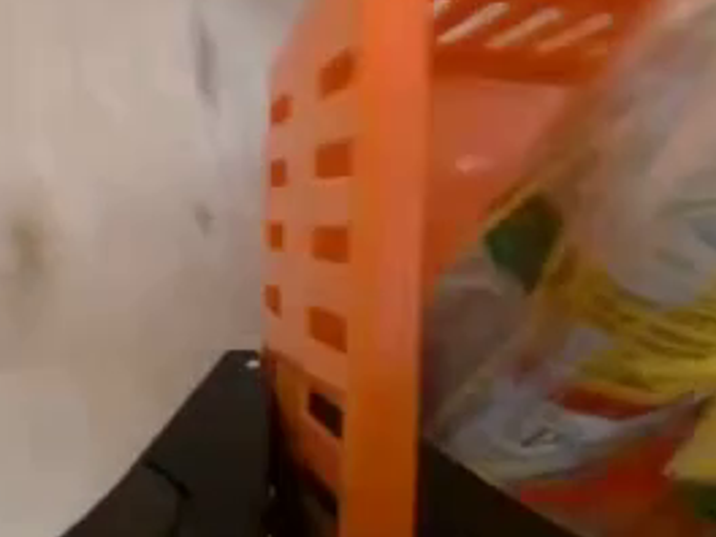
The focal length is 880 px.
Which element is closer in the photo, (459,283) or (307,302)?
(307,302)

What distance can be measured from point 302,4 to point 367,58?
90 millimetres

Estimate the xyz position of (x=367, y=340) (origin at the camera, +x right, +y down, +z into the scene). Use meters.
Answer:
(0.000, 0.005, 0.065)

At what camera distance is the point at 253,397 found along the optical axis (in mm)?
90

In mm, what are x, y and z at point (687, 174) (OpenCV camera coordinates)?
(30, -9, 89)

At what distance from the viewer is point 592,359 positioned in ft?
0.338

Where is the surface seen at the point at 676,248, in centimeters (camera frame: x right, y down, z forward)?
(3.0, -0.2, 9.2)

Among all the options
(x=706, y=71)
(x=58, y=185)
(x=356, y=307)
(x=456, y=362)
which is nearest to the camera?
(x=356, y=307)

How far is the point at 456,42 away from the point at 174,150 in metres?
0.049

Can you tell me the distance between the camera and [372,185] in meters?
0.066

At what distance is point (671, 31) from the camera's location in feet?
0.303

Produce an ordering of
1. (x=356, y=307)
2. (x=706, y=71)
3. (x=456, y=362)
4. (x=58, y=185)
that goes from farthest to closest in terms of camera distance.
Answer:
(x=58, y=185) → (x=456, y=362) → (x=706, y=71) → (x=356, y=307)

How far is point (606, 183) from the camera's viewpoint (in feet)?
0.318

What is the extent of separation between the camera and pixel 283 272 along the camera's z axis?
9.7 centimetres

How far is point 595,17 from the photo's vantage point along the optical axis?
130 mm

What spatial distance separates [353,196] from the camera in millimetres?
67

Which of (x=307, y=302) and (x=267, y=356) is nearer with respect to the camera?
(x=307, y=302)

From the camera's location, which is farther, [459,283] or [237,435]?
[459,283]

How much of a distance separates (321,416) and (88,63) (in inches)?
3.77

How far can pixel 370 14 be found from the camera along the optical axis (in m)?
0.066

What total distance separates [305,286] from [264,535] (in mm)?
26

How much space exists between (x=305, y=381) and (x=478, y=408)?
0.036 meters

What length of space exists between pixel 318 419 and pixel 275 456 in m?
0.016
